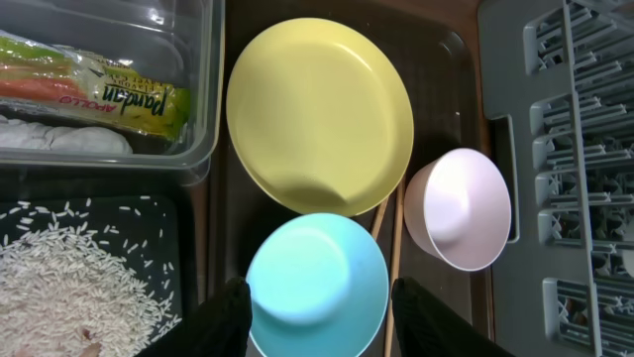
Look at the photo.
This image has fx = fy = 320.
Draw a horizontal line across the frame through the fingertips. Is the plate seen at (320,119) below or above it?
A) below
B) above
B
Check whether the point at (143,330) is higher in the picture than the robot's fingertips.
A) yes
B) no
B
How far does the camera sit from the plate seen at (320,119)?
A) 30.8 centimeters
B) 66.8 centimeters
A
